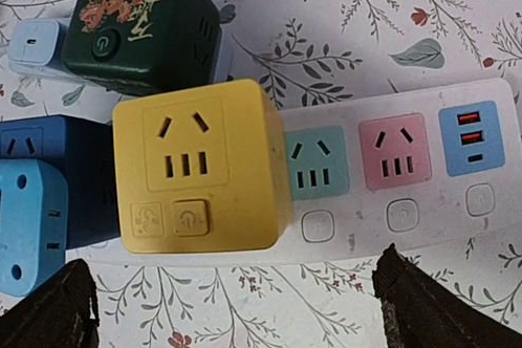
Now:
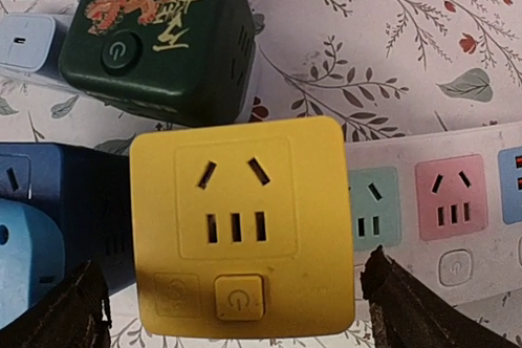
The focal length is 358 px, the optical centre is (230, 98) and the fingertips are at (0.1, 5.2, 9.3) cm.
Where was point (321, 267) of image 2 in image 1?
[248, 192]
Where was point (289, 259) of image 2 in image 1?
[224, 187]
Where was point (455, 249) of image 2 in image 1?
[401, 199]
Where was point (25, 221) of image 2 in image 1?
[38, 170]
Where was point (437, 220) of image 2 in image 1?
[382, 172]
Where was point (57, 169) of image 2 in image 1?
[62, 133]
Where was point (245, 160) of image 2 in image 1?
[191, 115]
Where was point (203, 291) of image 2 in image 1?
[164, 215]
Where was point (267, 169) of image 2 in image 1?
[206, 120]
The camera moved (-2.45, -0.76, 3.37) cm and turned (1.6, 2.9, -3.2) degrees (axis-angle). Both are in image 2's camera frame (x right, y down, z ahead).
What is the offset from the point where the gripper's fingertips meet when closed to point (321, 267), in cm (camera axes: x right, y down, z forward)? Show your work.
Same point in image 1: (248, 192)
Lens distortion: too large to triangulate
Depth ≈ 8.1 cm
Right of the camera ≈ 2.3 cm
Down from the camera ≈ 4.2 cm
Offset = (right, down, depth) − fingertips = (2.3, 4.2, 8.1) − (0.1, 5.2, 9.3) = (2.2, -1.0, -1.2) cm
Between the fingers? maybe
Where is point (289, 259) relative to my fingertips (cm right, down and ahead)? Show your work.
Same point in image 1: (224, 187)
Lens distortion: large, but it has little effect on this depth
Corrected for the turn = (224, 187) rotated by (-1.6, -2.9, 3.2) degrees = (200, 197)
Parallax in x = 200 − 289 = -89 px
Pixels from centre = 200 − 230 = -30 px
Depth = (focal length × move right − pixels from centre × move ahead) ÷ parallax = (358 × (-2.45) − (-30) × 3.37) ÷ (-89) = (-877.1 − (-101.1)) ÷ (-89) = -776 ÷ (-89) = 8.7 cm
Right of the camera ≈ 1.6 cm
Down from the camera ≈ 4.3 cm
Offset = (right, down, depth) − fingertips = (1.6, 4.3, 8.7) − (0.1, 5.2, 9.3) = (1.5, -0.9, -0.6) cm
Between the fingers? maybe
